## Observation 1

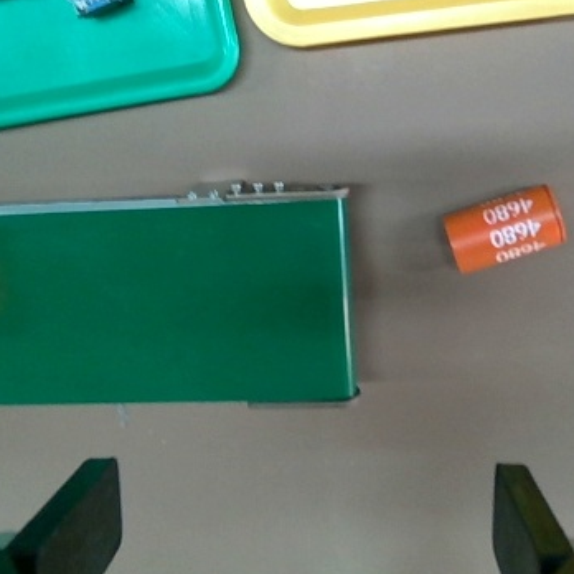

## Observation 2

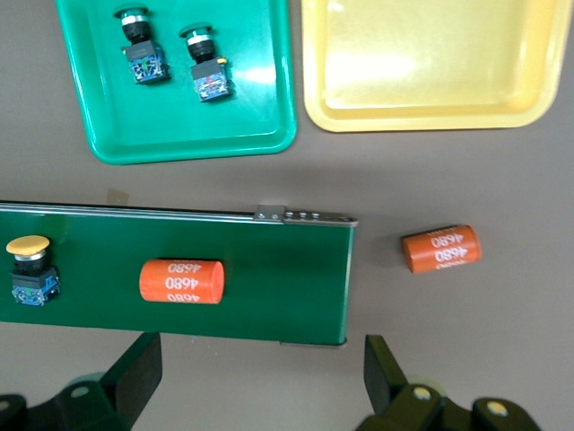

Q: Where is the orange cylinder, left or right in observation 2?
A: Left.
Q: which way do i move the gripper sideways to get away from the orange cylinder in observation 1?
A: Left.
